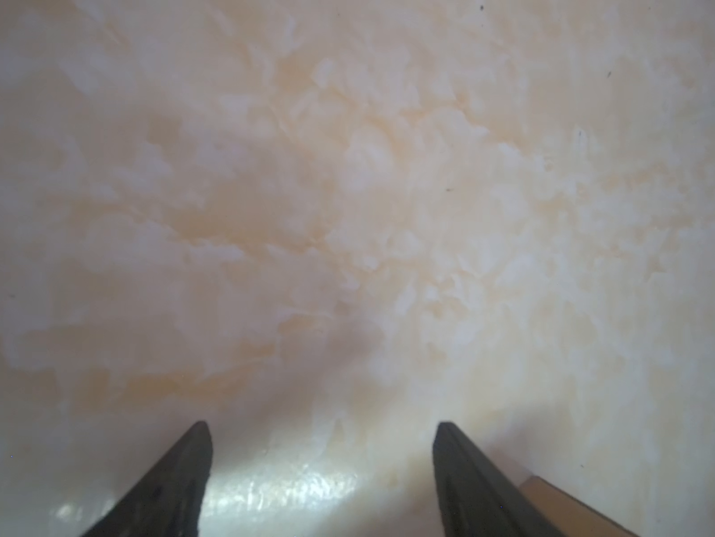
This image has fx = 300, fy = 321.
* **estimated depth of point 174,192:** 9.2 centimeters
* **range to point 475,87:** 15.3 centimeters
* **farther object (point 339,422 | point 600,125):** point 600,125
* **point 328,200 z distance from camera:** 11.7 centimeters
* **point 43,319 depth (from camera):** 7.6 centimeters
